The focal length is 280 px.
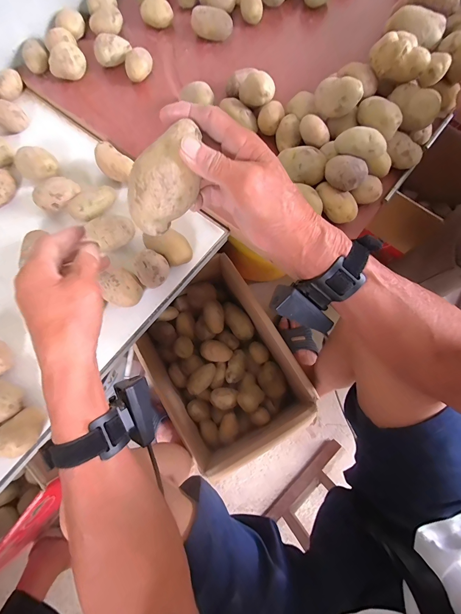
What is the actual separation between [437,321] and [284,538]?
65.2 centimetres

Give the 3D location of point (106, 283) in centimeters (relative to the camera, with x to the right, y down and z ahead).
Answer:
(-19.1, -3.6, 43.2)

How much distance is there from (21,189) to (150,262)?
0.33 metres

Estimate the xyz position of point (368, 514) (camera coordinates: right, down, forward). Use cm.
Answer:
(18.7, 28.2, 38.3)

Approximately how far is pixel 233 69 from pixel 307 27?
0.22 m

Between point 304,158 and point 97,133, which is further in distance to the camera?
point 97,133

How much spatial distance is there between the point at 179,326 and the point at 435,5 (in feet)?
2.66

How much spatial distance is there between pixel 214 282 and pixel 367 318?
515 millimetres

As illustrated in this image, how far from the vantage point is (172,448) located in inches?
20.14

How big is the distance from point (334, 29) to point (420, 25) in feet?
0.83

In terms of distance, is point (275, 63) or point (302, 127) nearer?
point (302, 127)

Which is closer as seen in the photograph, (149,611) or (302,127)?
(149,611)

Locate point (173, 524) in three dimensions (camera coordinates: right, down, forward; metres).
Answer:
(-0.056, 0.217, 0.280)

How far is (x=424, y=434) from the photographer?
0.34 metres

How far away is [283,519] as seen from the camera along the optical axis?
27.31 inches

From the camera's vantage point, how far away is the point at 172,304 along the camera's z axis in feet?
2.47

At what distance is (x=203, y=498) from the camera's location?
1.218 feet

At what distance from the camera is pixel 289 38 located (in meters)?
0.65

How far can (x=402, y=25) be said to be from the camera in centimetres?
49.4

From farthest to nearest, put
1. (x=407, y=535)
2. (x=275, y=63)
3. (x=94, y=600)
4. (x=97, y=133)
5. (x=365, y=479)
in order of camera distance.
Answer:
1. (x=275, y=63)
2. (x=97, y=133)
3. (x=365, y=479)
4. (x=407, y=535)
5. (x=94, y=600)

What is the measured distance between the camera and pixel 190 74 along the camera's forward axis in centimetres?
59.0

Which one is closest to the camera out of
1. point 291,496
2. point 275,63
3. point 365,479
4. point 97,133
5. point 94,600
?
point 94,600

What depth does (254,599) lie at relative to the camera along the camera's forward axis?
12.32 inches
